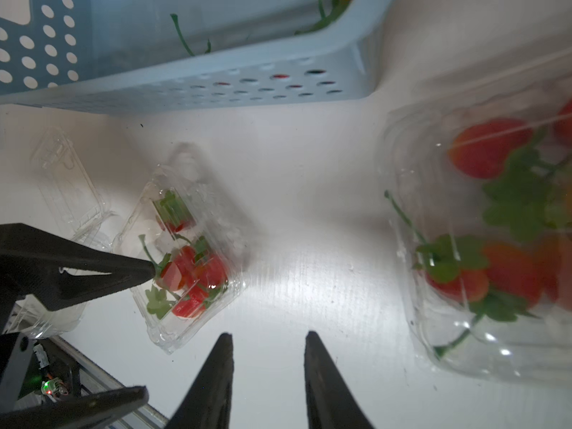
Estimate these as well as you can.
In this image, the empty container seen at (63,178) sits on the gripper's left.
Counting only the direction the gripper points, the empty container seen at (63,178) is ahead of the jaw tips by 21.1 centimetres.
